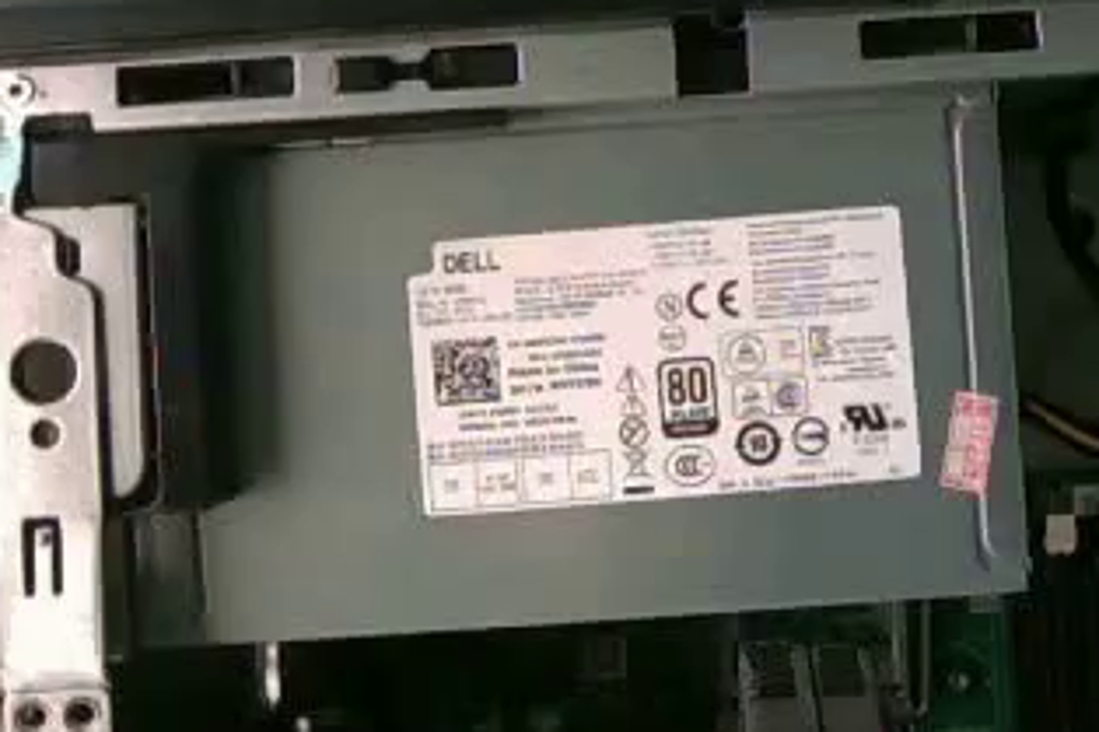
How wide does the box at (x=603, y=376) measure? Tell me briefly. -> Somewhere near 77 mm.
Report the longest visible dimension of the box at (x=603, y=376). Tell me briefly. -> Maybe 121 mm.
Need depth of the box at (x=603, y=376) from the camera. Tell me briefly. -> Depth: 215 mm.
